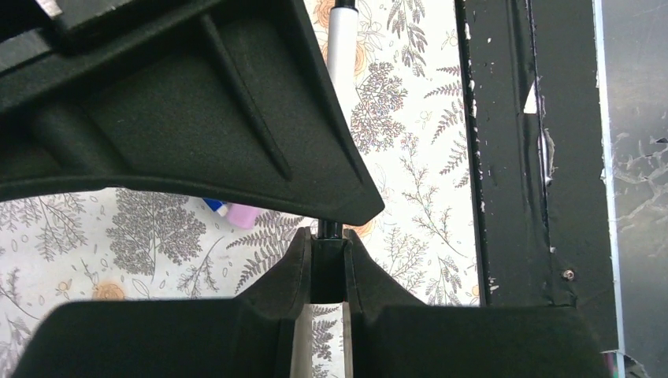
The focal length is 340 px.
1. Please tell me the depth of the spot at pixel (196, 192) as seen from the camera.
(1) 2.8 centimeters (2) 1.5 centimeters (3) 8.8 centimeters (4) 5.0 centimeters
(3)
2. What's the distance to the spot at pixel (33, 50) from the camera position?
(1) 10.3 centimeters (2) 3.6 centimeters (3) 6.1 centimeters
(3)
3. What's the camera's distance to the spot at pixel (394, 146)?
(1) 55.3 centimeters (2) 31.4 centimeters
(2)
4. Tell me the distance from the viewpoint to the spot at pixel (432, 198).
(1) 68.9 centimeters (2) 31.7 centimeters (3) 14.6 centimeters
(2)
